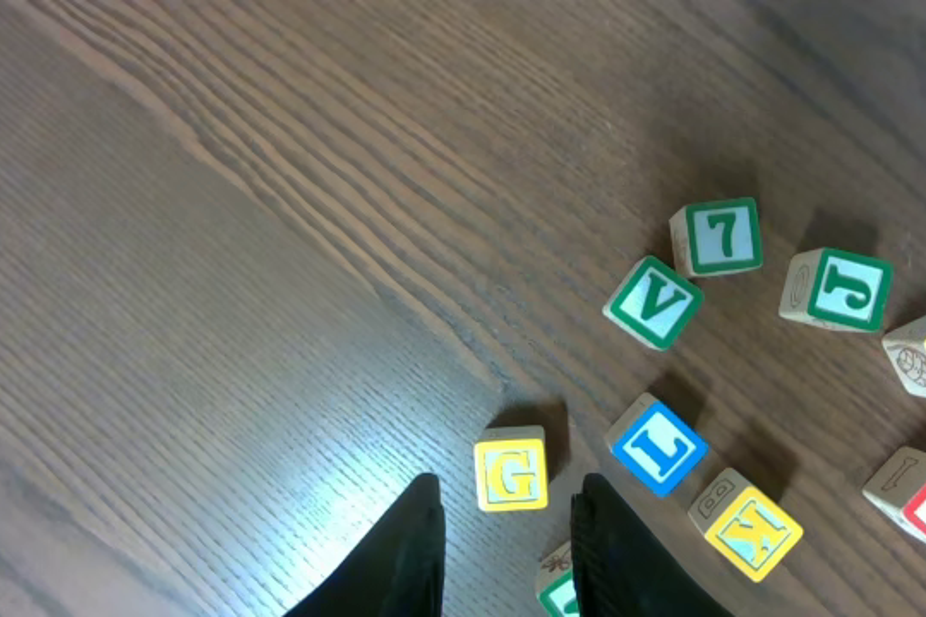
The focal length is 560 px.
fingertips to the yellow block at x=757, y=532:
10.7 cm to the right / 11.3 cm down / 9.6 cm forward
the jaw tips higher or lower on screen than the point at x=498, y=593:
higher
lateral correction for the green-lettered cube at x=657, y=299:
right
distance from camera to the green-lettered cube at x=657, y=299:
23.6 cm
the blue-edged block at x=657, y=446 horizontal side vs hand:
right
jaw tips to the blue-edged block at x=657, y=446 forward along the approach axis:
11.5 cm
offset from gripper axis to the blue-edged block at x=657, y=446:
6.6 cm to the right / 8.3 cm down
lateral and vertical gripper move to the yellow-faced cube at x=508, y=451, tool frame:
0.3 cm to the right / 8.8 cm down
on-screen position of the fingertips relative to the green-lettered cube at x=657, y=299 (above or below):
below
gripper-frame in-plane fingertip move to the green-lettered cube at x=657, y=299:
6.6 cm to the right / 2.8 cm down
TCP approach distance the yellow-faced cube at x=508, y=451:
11.8 cm
